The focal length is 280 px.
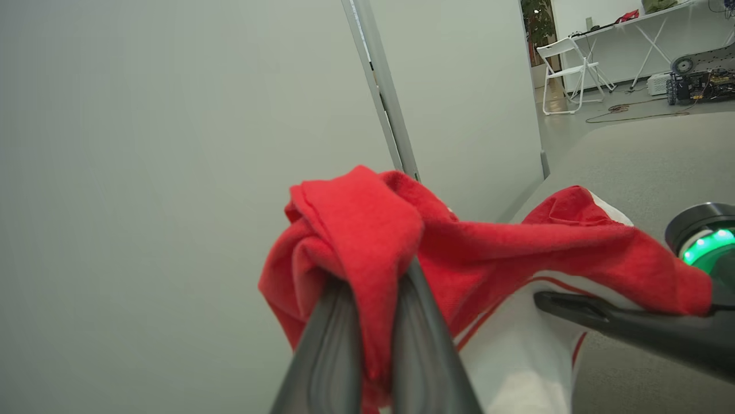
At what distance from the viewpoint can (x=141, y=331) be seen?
15.64 inches

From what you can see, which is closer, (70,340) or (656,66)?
(70,340)

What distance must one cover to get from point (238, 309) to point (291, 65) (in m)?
0.470

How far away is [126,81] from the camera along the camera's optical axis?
370mm

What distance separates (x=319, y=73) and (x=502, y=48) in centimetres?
89.5

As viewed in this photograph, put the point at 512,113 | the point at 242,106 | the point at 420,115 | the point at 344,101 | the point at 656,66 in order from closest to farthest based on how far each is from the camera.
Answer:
the point at 242,106
the point at 344,101
the point at 420,115
the point at 512,113
the point at 656,66

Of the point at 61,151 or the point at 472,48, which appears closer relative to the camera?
the point at 61,151

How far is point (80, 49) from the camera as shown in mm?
334

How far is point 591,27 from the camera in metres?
3.238

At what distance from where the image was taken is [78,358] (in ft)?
1.143

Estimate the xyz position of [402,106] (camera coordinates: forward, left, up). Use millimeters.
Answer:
(755, -92, 248)

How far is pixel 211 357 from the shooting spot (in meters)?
0.462

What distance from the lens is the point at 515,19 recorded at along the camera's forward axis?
3.878 feet

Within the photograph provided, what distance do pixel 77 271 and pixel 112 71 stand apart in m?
0.273

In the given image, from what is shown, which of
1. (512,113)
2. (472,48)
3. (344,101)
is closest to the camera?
(344,101)

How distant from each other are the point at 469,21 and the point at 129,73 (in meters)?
1.001

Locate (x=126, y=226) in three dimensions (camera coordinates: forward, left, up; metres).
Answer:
(0.382, 0.345, -0.042)

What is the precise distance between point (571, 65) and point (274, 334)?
4.194m

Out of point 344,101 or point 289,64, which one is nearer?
point 289,64

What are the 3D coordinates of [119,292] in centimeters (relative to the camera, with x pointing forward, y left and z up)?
(37.9, 35.6, -13.6)

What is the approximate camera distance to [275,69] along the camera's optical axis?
520 millimetres

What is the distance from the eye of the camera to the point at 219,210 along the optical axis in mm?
465

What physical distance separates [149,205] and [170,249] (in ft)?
0.241
